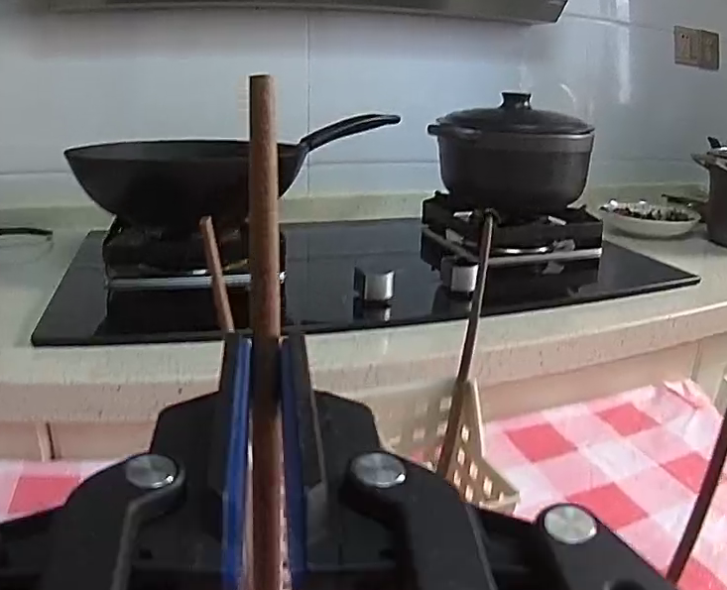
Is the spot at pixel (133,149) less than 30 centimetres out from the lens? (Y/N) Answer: N
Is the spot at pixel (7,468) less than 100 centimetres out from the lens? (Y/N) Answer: Y
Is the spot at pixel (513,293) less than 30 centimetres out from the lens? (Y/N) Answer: N
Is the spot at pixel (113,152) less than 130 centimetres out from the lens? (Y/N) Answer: Y
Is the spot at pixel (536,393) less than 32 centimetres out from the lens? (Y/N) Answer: N
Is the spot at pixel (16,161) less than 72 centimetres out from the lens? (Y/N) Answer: N
